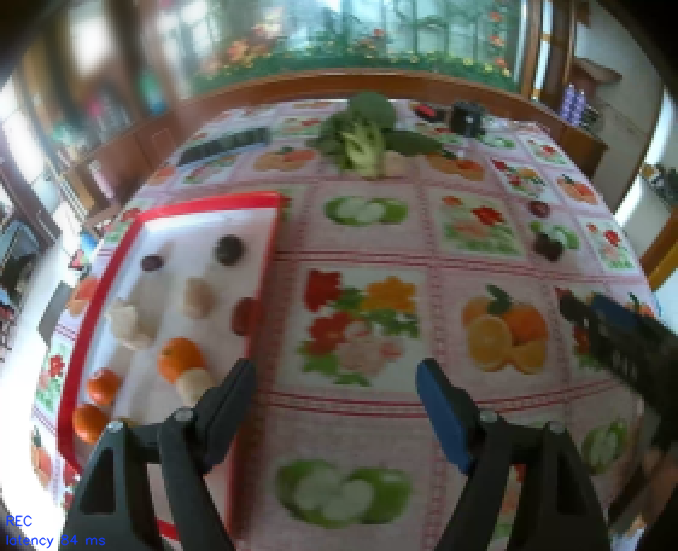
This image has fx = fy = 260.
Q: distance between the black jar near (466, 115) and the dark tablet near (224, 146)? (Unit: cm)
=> 41.8 cm.
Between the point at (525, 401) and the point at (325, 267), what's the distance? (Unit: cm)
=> 19.8 cm.
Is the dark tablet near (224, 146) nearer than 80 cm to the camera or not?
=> Yes.
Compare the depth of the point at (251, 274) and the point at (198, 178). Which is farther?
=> The point at (198, 178).
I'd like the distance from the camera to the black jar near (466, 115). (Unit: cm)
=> 33.1 cm.
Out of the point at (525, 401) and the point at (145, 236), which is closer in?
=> The point at (525, 401).
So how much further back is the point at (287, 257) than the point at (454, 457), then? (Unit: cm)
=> 16.1 cm.
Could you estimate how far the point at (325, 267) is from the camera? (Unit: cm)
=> 21.9 cm.
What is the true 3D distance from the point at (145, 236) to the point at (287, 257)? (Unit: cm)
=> 20.5 cm.
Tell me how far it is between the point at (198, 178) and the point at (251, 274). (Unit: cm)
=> 23.4 cm.
